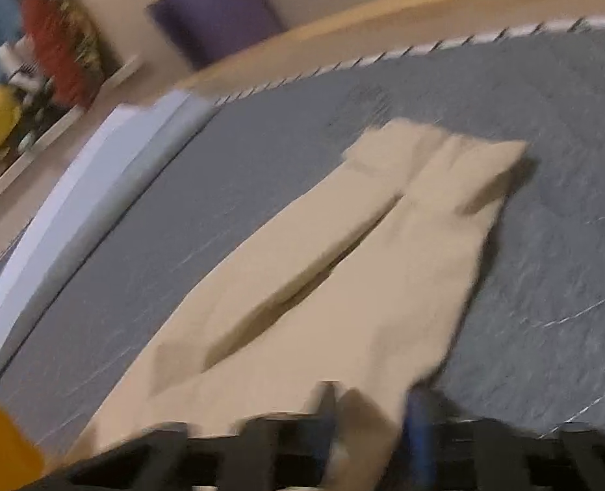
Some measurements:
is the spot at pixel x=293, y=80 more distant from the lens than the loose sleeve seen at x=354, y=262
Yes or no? yes
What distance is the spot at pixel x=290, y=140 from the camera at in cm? 39
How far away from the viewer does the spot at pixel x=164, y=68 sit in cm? 124
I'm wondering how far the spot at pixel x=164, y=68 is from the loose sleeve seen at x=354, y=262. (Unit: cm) 120
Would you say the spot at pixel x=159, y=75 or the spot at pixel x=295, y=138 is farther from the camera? spot at pixel x=159, y=75
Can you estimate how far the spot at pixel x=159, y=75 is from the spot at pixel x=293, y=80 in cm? 87
